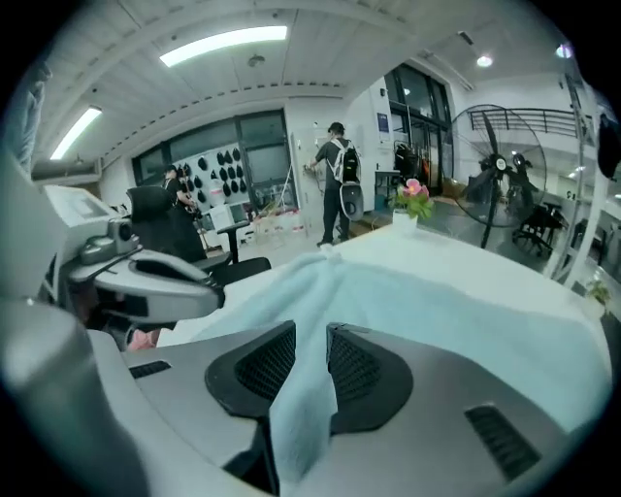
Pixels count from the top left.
[request] Given the spot at pixel (371,319) and the spot at pixel (367,223), return the one farther from the camera.
[reply] The spot at pixel (367,223)
[request] Compared with the spot at pixel (444,276), is the spot at pixel (423,139) closer to the camera?
[reply] Nope
[request] depth of the spot at pixel (323,129)
[reply] Approx. 2.00 m
[request] Need depth of the spot at pixel (183,171) from the camera.
[reply] Approx. 2.14 m
[request] Distance of the spot at pixel (379,138) from the lens?
[reply] Approx. 2.60 m
[request] What distance separates the spot at pixel (423,139) from the spot at pixel (371,319)?
[reply] Approx. 5.57 m
[request] Measure the spot at pixel (323,129) to the spot at pixel (379,138), straight line.
[reply] Approx. 1.53 m
